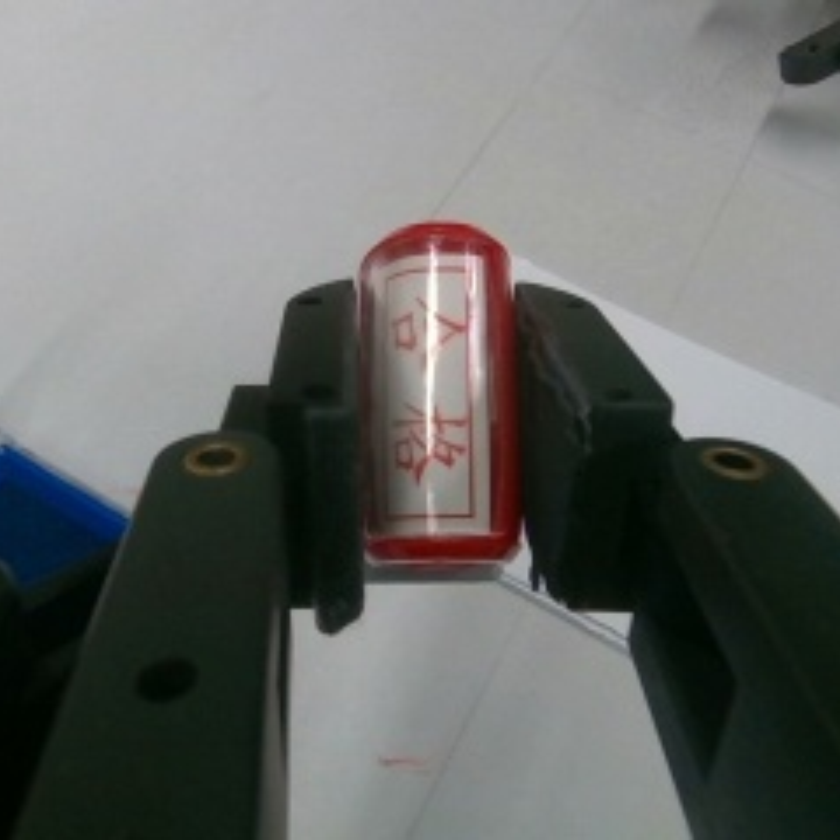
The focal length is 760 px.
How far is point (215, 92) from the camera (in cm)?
30.2
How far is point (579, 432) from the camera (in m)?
0.08
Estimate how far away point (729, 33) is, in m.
0.34
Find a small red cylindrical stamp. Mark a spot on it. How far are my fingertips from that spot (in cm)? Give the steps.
Where the fingertips would meet: at (415, 387), depth ≈ 10.8 cm
Small red cylindrical stamp: at (435, 271), depth ≈ 10.5 cm
Ahead = object depth - fingertip depth = 10.5 - 10.8 = -0.3 cm
Right of the fingertips ≈ 0.3 cm
Down from the fingertips ≈ -1.6 cm
Total distance = sqrt(ahead^2 + right^2 + down^2) = sqrt((-0.3)^2 + 0.3^2 + (-1.6)^2) = 1.7 cm
